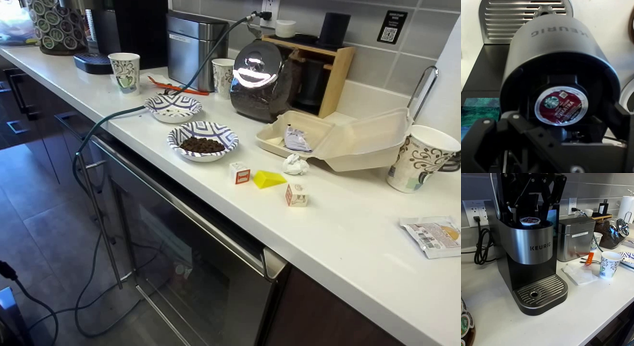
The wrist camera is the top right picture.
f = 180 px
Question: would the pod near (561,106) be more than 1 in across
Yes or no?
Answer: Yes.

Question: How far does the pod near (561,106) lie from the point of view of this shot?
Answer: 6.7 in.

